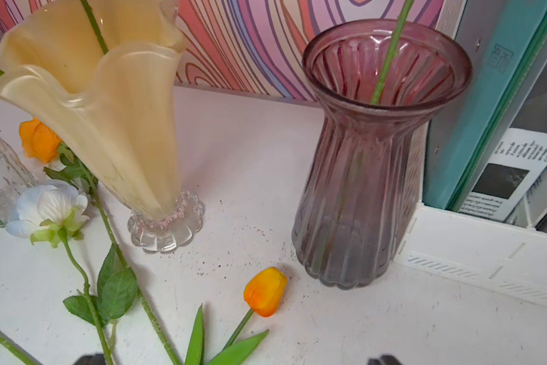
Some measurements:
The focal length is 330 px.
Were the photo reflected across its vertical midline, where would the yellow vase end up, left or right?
Right
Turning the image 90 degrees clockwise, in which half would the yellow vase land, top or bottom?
Top
